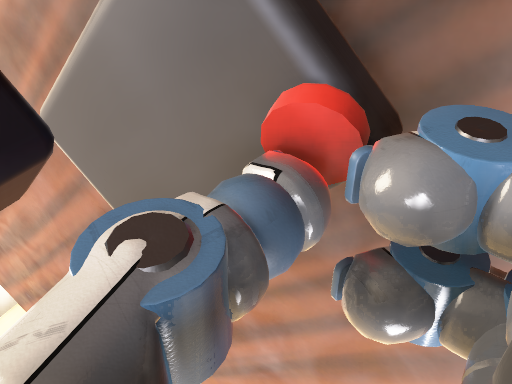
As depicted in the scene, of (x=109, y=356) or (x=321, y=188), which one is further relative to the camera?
(x=321, y=188)

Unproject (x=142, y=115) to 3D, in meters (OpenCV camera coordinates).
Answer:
(-0.038, -0.026, 0.150)

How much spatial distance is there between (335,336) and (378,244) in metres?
0.07

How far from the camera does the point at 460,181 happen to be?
7.4 cm

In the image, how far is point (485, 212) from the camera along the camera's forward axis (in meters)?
0.08

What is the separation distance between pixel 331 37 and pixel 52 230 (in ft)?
1.01

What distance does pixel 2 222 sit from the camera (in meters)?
0.40

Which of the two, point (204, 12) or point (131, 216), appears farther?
point (204, 12)

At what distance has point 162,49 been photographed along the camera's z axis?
0.13 meters

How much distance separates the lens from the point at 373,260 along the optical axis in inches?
3.85

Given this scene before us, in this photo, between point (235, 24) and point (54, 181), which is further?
point (54, 181)

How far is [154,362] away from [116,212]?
0.03 meters

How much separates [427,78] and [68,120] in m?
0.13

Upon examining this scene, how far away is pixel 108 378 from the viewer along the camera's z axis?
0.190 feet

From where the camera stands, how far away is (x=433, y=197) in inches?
2.87

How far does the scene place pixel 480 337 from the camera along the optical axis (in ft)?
0.29

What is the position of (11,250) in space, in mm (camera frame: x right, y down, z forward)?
(-235, 56, 424)

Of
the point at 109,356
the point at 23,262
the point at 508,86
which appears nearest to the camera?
the point at 109,356

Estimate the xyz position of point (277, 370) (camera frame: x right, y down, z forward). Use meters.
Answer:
(0.014, 0.117, 0.289)

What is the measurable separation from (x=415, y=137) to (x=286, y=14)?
0.156 ft

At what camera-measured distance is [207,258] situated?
73 millimetres

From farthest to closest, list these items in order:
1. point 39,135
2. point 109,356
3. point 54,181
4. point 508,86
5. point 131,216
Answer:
point 54,181, point 508,86, point 39,135, point 131,216, point 109,356

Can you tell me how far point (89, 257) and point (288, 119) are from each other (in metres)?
0.05
